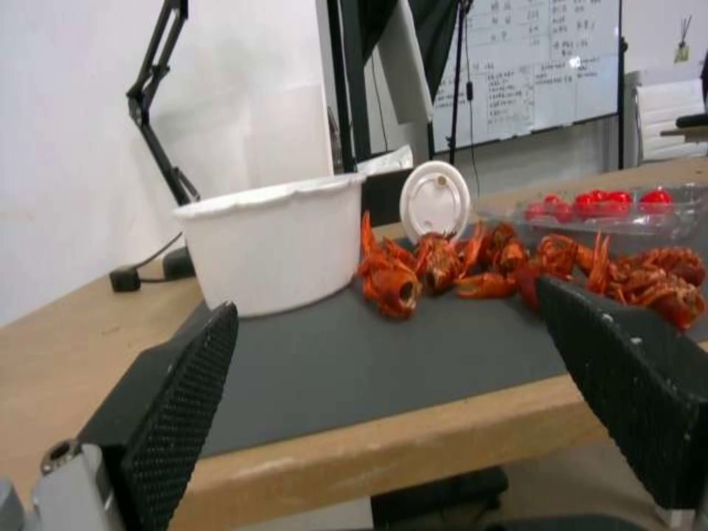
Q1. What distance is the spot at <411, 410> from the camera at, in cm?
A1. 19.1 centimetres

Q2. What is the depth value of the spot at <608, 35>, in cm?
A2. 250.6 centimetres

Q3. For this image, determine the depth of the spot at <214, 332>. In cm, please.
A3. 10.2 centimetres

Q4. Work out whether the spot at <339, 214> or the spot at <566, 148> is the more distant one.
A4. the spot at <566, 148>

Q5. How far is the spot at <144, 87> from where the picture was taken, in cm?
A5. 61.1 centimetres

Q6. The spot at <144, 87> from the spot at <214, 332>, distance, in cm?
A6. 65.2 centimetres

